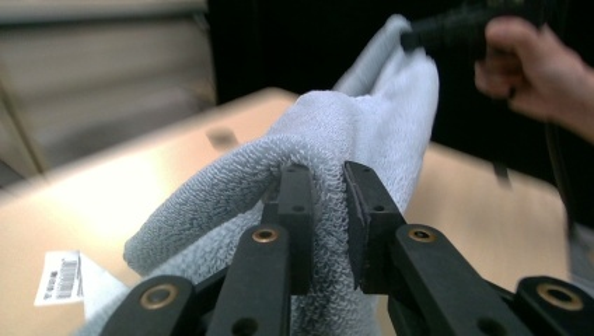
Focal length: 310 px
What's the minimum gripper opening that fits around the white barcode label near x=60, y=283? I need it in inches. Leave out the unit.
1.5
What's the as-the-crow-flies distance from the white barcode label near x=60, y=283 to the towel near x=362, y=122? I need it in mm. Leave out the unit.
332
